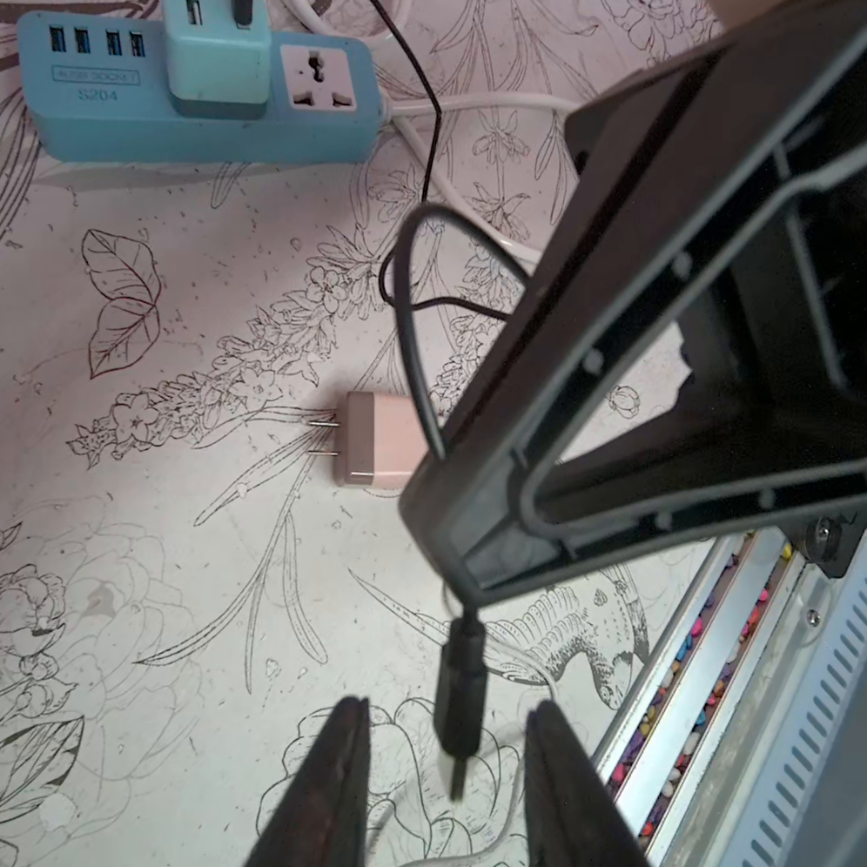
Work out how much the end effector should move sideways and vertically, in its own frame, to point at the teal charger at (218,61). The in-plane displacement from the gripper axis to the teal charger at (218,61) amounts to 9.5 centimeters left and 9.6 centimeters up.
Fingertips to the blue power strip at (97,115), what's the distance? My estimate: 27.7 centimeters.
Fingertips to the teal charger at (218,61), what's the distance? My estimate: 25.1 centimeters.
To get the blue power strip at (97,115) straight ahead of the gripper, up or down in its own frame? For pointing at the blue power strip at (97,115), the required vertical shift in the gripper frame is up.
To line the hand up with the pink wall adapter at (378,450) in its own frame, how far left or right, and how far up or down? Move the gripper 3.4 centimeters left and 5.3 centimeters down.
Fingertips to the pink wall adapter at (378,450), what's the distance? My estimate: 18.1 centimeters.
